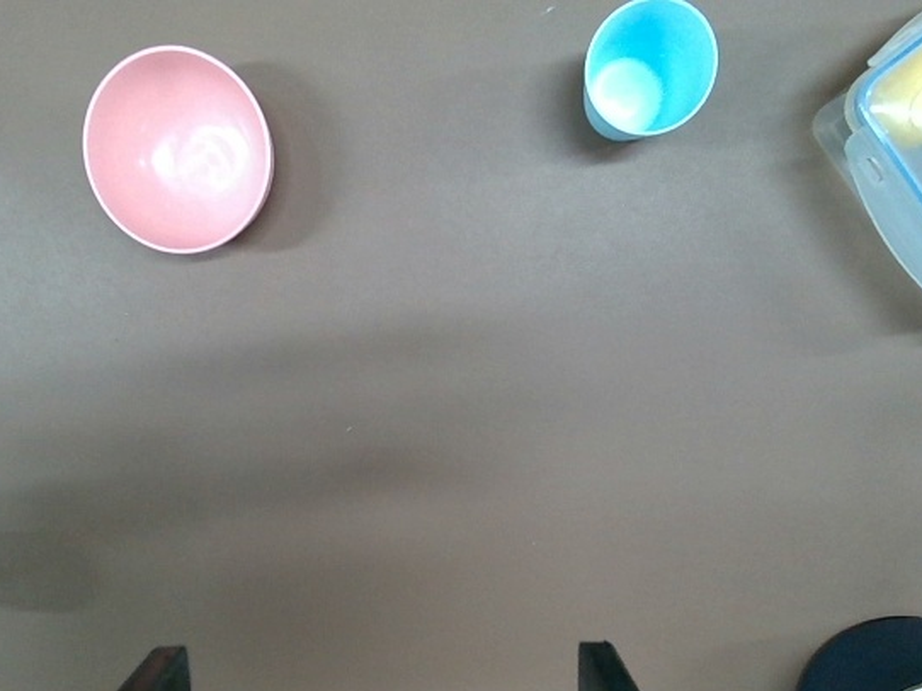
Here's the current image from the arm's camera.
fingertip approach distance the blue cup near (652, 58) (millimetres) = 311
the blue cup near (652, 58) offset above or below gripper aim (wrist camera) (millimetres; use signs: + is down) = -265
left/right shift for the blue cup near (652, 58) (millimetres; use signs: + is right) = +164
